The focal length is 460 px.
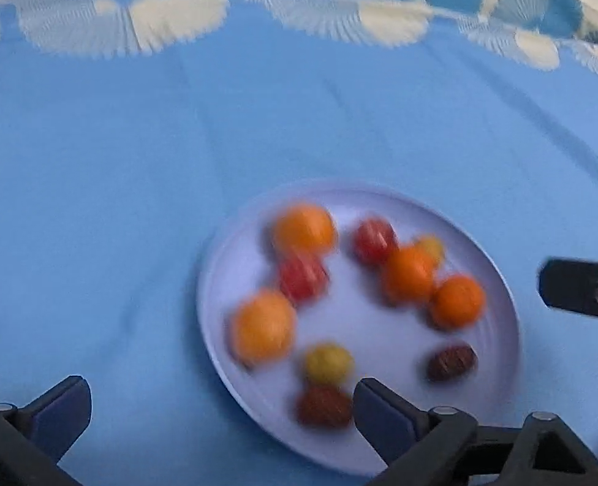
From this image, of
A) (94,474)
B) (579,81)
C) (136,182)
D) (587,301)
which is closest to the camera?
(587,301)

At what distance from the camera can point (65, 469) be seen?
0.607 ft

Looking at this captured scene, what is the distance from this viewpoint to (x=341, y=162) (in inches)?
14.73

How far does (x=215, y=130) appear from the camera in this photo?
14.84 inches

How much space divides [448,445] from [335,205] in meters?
0.243

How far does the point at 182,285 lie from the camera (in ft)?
0.894

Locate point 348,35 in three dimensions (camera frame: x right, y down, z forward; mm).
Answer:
(71, -262, 536)

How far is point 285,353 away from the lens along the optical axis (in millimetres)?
236

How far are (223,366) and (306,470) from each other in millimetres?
69

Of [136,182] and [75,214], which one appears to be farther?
[136,182]

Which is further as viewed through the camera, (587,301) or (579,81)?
(579,81)

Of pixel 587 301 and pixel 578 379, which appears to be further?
pixel 578 379

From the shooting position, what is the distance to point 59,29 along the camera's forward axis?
1.489 feet

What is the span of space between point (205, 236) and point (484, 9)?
0.693m

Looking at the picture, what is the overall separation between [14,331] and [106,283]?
66mm

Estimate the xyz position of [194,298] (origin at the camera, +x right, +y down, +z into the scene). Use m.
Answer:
(-0.062, 0.033, 0.267)

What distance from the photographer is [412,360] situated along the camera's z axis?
26.2 centimetres

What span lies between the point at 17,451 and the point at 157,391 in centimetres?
16.5

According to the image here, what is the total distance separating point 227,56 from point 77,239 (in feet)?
0.897

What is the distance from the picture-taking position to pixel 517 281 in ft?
1.056

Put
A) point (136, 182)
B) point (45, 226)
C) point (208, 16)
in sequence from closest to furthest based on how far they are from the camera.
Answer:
point (45, 226)
point (136, 182)
point (208, 16)

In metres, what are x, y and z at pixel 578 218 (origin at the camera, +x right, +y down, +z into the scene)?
(0.280, -0.028, 0.391)

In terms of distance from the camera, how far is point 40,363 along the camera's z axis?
0.719ft
